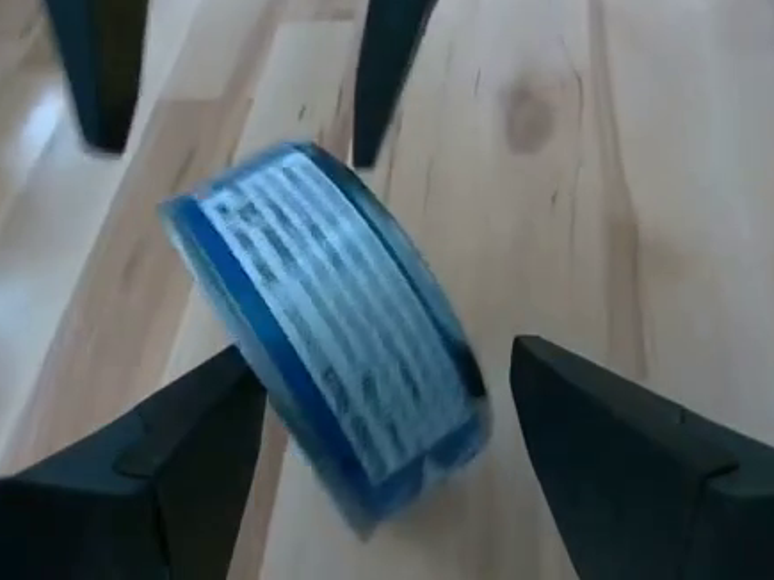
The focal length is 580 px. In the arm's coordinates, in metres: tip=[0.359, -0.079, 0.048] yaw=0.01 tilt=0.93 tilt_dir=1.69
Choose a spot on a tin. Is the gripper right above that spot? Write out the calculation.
Tin: at (324, 340)
Going straight down, the gripper lands at: (396, 365)
Gap right in the picture: about -0.010 m
Gap up in the picture: about -0.004 m
Picture right, in the arm's axes = (cos(yaw), sin(yaw)) = (cos(0.01), sin(0.01)) = (1.000, 0.010)
Picture up, in the arm's axes = (-sin(yaw), cos(yaw)) = (-0.010, 1.000)
Move = gap right * picture right + gap up * picture up = -0.010 * (1.000, 0.010) + (-0.004) * (-0.010, 1.000) = (-0.010, -0.004) m
Target = tip + move = (0.359, -0.079) + (-0.010, -0.004) = (0.349, -0.083) m
Distance to move = sqrt((-0.010)^2 + (-0.004)^2) = 0.011 m
Lined up (within 0.02 m)? 0.011 < 0.02, so yes
